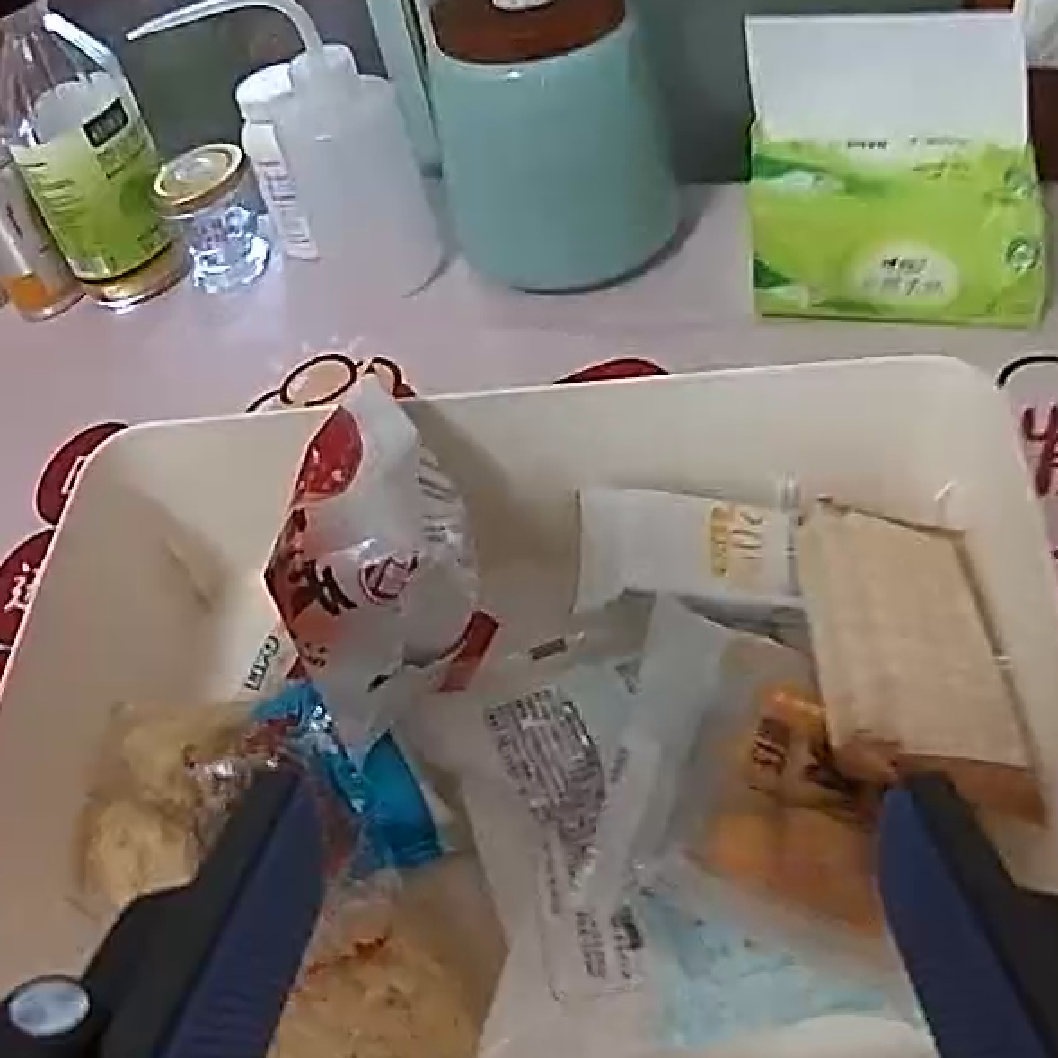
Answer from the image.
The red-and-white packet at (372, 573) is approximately 63 mm in width.
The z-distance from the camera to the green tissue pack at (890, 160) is 438 mm.
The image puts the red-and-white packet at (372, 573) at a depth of 286 mm.
